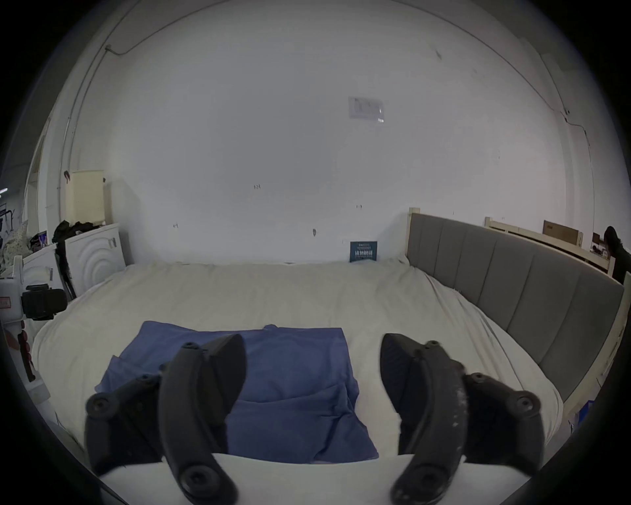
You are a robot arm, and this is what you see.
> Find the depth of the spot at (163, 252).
112.1 cm.
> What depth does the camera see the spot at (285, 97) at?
88.1 cm.
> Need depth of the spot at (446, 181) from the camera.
104.6 cm.
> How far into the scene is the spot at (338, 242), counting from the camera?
114.7 cm.
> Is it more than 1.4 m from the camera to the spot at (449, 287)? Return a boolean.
False
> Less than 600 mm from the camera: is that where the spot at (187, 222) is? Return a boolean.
False
